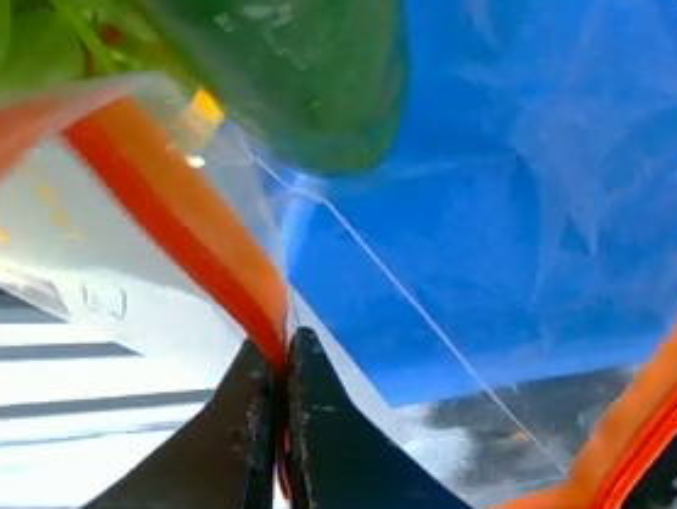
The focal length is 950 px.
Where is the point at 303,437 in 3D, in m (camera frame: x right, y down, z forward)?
(-0.004, 0.019, 0.101)

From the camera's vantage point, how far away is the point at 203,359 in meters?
0.442

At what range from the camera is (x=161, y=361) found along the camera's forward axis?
0.429m

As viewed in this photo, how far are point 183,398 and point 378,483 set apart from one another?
373 millimetres

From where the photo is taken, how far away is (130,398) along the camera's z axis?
428 mm

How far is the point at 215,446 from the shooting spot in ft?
0.323

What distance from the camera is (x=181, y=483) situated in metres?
0.088

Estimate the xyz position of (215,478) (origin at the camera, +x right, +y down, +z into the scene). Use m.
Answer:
(-0.012, 0.021, 0.089)

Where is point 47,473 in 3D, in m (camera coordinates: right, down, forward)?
(-0.132, 0.098, 0.421)

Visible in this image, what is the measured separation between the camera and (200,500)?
0.274 feet

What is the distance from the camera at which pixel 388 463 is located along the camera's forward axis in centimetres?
9.4

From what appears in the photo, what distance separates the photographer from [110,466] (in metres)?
0.442

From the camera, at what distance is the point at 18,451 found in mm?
403
